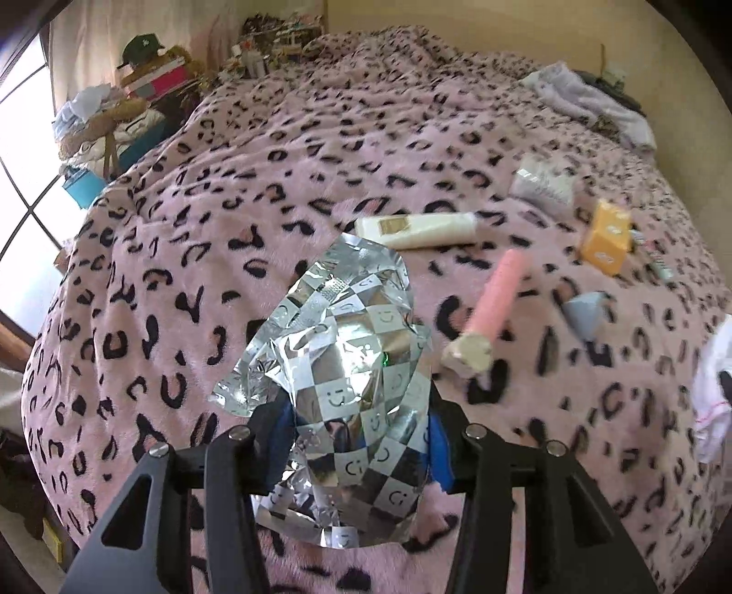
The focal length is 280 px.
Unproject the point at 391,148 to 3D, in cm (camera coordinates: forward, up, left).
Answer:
(33.1, 20.8, -4.4)

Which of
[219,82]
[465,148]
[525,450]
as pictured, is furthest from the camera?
[219,82]

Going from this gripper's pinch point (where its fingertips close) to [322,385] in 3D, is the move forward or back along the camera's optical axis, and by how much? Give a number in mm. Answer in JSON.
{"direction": "back", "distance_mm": 40}

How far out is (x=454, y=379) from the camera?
18.4 cm

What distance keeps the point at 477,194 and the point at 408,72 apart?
1.969ft

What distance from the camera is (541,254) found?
225 millimetres

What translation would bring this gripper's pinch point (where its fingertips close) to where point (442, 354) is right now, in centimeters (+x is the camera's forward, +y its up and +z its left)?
(5.8, 0.0, -5.9)

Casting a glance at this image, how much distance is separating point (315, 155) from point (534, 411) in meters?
0.364

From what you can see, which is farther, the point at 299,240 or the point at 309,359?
the point at 299,240

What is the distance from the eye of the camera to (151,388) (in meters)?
0.186

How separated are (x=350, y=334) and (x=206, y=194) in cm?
29.9

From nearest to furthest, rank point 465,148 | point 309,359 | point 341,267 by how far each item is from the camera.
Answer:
point 309,359
point 341,267
point 465,148

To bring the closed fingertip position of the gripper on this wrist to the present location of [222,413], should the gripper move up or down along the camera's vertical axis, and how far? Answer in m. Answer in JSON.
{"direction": "down", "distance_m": 0.045}

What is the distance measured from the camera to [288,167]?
31.5 centimetres

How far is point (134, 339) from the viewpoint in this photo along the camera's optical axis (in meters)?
0.207

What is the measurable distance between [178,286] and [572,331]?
35.2 centimetres

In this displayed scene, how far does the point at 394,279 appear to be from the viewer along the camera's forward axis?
0.122 meters

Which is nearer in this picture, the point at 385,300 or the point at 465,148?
the point at 385,300

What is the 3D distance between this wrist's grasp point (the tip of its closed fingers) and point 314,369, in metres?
0.042

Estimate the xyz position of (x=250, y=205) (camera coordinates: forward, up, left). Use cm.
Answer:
(27.6, 10.9, 11.6)

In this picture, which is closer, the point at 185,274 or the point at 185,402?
the point at 185,402

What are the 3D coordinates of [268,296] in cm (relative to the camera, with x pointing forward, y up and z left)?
(22.0, 0.7, 7.3)

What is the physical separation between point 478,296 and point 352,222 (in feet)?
0.442

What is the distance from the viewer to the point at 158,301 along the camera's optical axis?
0.222m

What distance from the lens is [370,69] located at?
58.7 cm

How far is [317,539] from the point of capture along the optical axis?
83 millimetres

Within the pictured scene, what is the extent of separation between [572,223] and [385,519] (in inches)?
14.04
